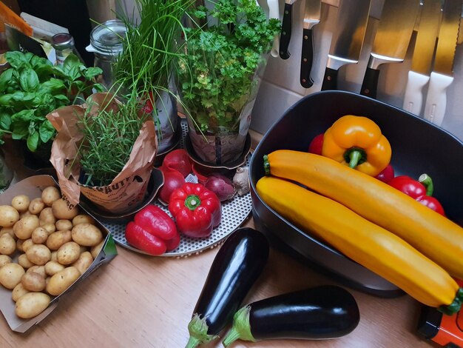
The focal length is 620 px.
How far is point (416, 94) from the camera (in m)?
0.927
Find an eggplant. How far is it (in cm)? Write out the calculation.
Position in the image: (296, 316)
Opposite edges: (230, 329), (357, 307)
Apparent size = √((357 - 230)² + (329 - 307)²) = 129 px
Actual size ≈ 18.9 cm
Distance from the camera = focal length · actual size / apparent size = 620 · 18.9 / 129 = 90.8 cm
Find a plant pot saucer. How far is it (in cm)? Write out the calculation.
Position in the image: (133, 210)
Opposite edges: (95, 215), (163, 183)
Apparent size = √((163 - 95)² + (215 - 183)²) = 75 px
Actual size ≈ 12.7 cm
Distance from the camera = focal length · actual size / apparent size = 620 · 12.7 / 75 = 105.0 cm
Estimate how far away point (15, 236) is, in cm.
99.3
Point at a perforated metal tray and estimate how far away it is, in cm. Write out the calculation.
Position in the image: (196, 244)
Opposite edges: (117, 243), (251, 207)
Apparent size = √((251 - 117)² + (243 - 207)²) = 139 px
Actual size ≈ 23.3 cm
Distance from the camera = focal length · actual size / apparent size = 620 · 23.3 / 139 = 103.9 cm
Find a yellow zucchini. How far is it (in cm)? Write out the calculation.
Position in the image: (362, 243)
Opposite edges: (259, 181), (460, 300)
Apparent size = √((460 - 259)² + (300 - 181)²) = 234 px
Actual size ≈ 32.0 cm
Distance from the camera = focal length · actual size / apparent size = 620 · 32.0 / 234 = 84.8 cm
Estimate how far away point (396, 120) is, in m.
0.970
